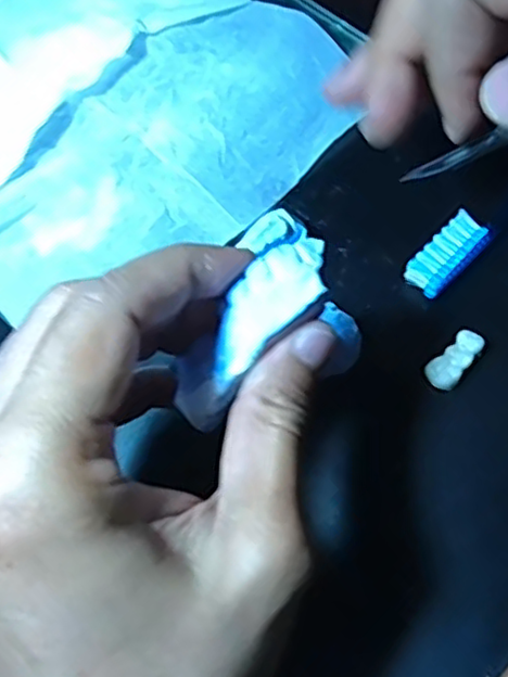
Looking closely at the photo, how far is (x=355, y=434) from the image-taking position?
0.260m

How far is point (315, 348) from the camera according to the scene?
0.191 meters

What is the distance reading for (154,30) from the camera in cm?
31.4

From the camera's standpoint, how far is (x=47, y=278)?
11.42 inches

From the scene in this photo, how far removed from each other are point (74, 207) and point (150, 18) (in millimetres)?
94

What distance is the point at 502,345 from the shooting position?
0.259 metres

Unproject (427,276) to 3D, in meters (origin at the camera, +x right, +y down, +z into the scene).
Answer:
(0.068, -0.025, 0.268)

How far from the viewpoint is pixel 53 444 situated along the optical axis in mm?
151

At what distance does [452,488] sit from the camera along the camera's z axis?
9.68 inches

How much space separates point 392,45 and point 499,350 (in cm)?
12.3

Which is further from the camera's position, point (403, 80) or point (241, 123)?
point (241, 123)

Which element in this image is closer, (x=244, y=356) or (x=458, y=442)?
(x=244, y=356)

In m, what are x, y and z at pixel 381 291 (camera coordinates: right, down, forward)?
(0.052, -0.019, 0.277)

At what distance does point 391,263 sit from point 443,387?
0.057 metres

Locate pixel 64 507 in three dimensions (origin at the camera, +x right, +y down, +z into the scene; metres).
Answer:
(-0.036, 0.033, 0.149)

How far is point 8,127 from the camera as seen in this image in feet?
1.019

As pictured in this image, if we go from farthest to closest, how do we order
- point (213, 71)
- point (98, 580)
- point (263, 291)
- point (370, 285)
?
1. point (213, 71)
2. point (370, 285)
3. point (263, 291)
4. point (98, 580)

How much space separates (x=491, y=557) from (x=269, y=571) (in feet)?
0.348

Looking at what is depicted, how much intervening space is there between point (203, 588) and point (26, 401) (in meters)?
0.055

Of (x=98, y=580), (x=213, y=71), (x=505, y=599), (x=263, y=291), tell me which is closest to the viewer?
(x=98, y=580)

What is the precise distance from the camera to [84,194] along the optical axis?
0.298m

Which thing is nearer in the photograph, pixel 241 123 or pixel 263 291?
pixel 263 291
